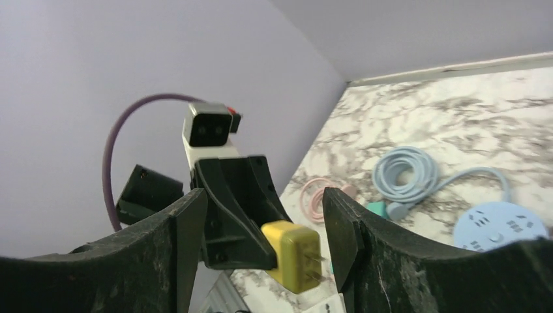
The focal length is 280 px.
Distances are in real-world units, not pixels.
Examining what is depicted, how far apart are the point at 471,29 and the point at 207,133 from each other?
0.576m

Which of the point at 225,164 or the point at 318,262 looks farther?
the point at 225,164

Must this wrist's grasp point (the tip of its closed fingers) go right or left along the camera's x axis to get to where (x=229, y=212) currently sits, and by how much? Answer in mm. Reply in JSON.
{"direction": "left", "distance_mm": 34}

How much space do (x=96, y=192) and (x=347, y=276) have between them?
0.742 meters

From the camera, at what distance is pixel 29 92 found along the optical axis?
0.598 metres

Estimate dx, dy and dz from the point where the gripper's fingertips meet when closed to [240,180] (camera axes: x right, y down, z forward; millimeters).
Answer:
(-31, 4, 137)

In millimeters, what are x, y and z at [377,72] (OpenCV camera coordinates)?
(297, -258, 848)

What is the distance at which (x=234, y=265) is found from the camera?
0.782 ft

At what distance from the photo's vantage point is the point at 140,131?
706 millimetres

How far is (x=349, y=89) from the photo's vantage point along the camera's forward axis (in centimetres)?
92.1

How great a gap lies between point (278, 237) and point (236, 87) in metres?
0.673

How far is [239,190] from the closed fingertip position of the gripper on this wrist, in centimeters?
13.9

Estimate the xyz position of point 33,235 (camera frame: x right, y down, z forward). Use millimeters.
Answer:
(-555, 175, 633)

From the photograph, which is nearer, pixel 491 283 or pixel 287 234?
pixel 491 283

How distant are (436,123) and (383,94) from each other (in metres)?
0.219

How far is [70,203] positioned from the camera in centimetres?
65.6

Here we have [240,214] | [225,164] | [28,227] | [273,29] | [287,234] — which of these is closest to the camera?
[287,234]

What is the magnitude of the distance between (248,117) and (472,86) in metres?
0.555

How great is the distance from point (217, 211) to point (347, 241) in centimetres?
16.8

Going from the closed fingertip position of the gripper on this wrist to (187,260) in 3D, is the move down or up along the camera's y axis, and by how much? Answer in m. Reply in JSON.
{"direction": "down", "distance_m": 0.022}

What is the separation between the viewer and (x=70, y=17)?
2.017 ft

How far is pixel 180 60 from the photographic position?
0.730m

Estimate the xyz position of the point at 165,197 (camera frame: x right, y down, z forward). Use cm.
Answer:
(-12.7, 4.5, 31.9)

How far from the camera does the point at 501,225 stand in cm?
38.5

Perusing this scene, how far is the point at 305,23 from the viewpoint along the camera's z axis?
0.835m

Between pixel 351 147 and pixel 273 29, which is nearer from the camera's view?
pixel 351 147

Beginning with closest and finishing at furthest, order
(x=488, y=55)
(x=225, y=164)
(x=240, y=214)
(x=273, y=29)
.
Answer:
(x=240, y=214), (x=225, y=164), (x=488, y=55), (x=273, y=29)
